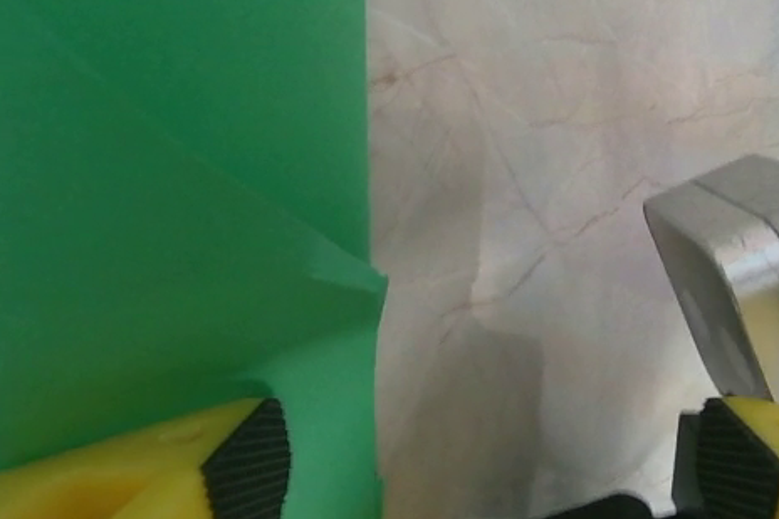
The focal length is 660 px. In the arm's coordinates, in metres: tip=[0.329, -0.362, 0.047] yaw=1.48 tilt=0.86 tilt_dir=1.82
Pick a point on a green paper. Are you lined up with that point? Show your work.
Green paper: pixel (143, 81)
Spot straight below the gripper: (377, 374)
Offset right in the image ≈ -0.033 m
Offset up in the image ≈ 0.049 m
Image right, in the arm's axes = (cos(yaw), sin(yaw)) = (cos(1.48), sin(1.48)) = (0.091, 0.996)
Image up, in the arm's axes = (-sin(yaw), cos(yaw)) = (-0.996, 0.091)
Move = offset right · image right + offset up · image up = -0.033 · (0.091, 0.996) + 0.049 · (-0.996, 0.091) = (-0.052, -0.028) m
Target = tip + move = (0.329, -0.362) + (-0.052, -0.028) = (0.277, -0.390) m
Distance to move = √((-0.052)² + (-0.028)²) = 0.059 m
Lined up (within 0.02 m)? 0.059 ≥ 0.02, so no
